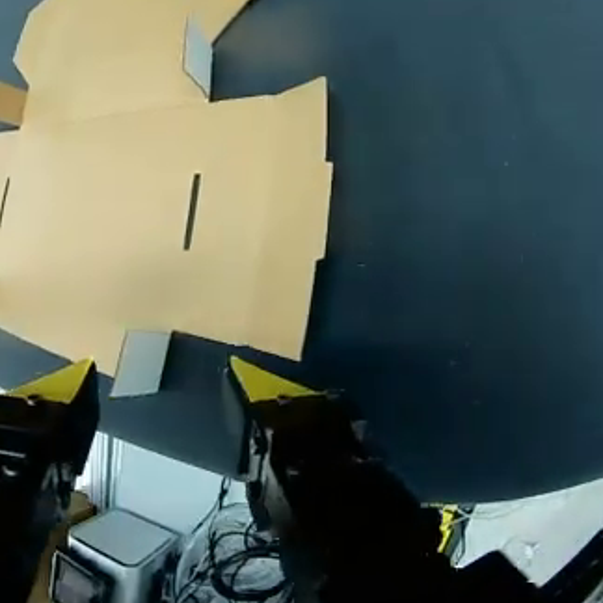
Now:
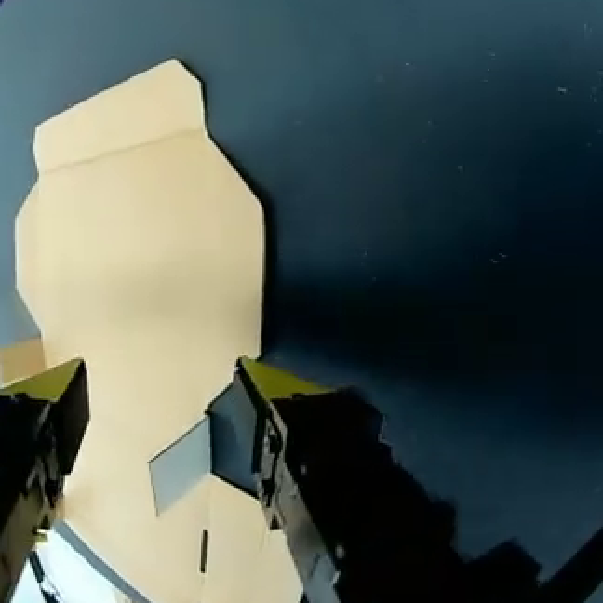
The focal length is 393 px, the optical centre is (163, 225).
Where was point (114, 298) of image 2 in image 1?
[132, 17]
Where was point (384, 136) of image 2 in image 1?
out of view
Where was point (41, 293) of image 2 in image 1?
[40, 56]
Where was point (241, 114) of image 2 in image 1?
out of view
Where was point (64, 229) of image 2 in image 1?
[86, 0]
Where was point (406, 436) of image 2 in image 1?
[361, 15]
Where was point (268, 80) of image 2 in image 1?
out of view
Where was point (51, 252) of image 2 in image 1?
[65, 21]
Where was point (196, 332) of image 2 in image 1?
[207, 5]
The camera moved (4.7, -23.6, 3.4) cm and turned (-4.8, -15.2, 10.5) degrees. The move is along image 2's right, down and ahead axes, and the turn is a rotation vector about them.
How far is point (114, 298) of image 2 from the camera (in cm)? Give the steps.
Same point in image 1: (132, 17)
Lens distortion: too large to triangulate
Estimated depth ≈ 23.8 cm
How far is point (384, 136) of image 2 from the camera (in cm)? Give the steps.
Same point in image 1: out of view, so can't triangulate
Estimated depth ≈ 11.8 cm
